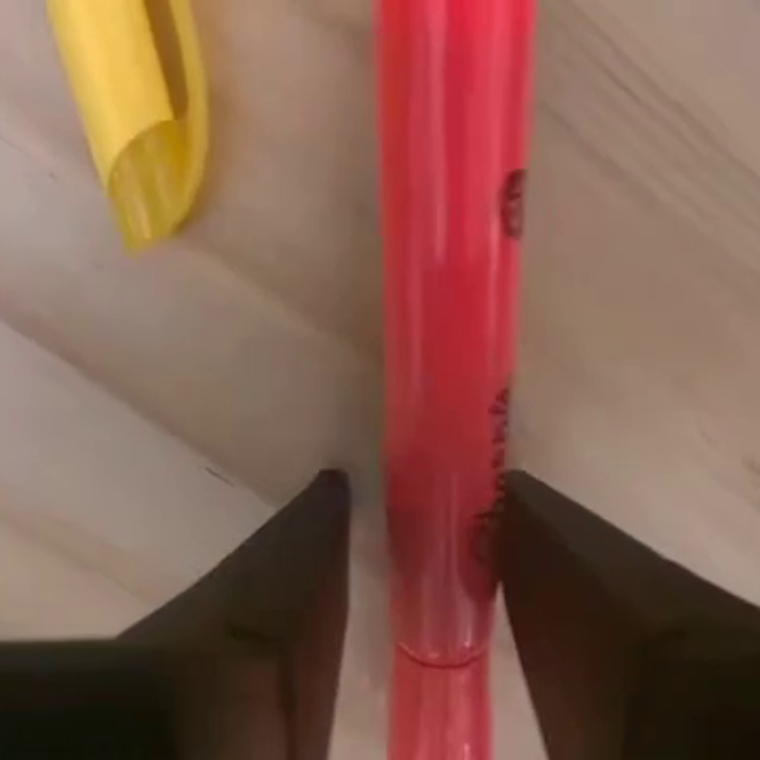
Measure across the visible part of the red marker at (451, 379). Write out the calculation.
Real span ≈ 1.6 cm
Opposite edges: (385, 379), (509, 379)
Span in the image = 509 - 385 = 124 px
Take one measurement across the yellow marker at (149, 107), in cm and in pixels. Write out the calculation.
Real span ≈ 1.6 cm
Opposite edges: (85, 127), (208, 90)
Span in the image = √((208 - 85)² + (127 - 90)²) = 128 px
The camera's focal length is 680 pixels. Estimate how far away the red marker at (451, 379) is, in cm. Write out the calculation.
Distance from the camera = focal length × real span / span in the image = 680 × 1.6 / 124 = 8.8 cm
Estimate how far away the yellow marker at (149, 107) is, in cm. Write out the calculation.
Distance from the camera = focal length × real span / span in the image = 680 × 1.6 / 128 = 8.5 cm
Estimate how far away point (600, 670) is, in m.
0.071
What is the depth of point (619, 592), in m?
0.067
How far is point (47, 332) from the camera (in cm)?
10.0
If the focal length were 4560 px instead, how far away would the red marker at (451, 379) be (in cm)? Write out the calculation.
Distance from the camera = focal length × real span / span in the image = 4560 × 1.6 / 124 = 58.8 cm
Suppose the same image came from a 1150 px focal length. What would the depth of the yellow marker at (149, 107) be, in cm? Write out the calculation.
Distance from the camera = focal length × real span / span in the image = 1150 × 1.6 / 128 = 14.4 cm
